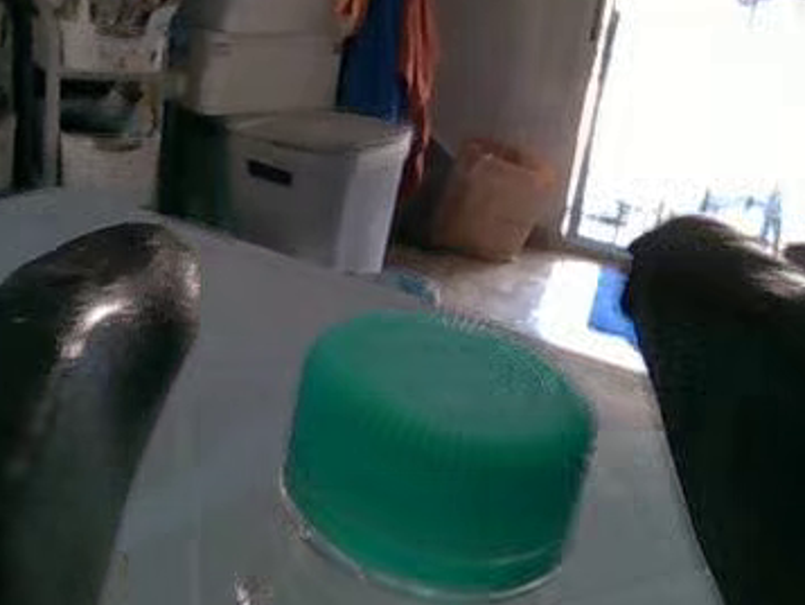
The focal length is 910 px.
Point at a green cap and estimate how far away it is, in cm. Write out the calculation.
Pixel: (438, 457)
Endpoints: (296, 417), (580, 490)
Size in the image = sqrt((580 - 296)^2 + (490 - 417)^2) = 293 px
Actual size ≈ 2.8 cm
Distance = focal length * actual size / size in the image = 910 * 2.8 / 293 = 8.7 cm
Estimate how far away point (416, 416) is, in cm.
8.3
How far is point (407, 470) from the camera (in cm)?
8.3
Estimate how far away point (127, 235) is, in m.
0.088
